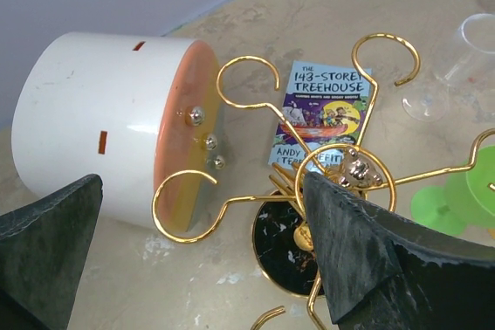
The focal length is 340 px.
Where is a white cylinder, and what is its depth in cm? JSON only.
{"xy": [99, 99], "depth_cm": 33.3}
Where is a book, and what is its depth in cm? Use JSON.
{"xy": [326, 96], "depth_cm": 56.1}
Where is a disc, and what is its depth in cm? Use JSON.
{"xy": [290, 266], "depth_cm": 46.2}
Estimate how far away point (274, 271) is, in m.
0.463
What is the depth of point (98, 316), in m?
0.482
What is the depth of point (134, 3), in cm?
61.1
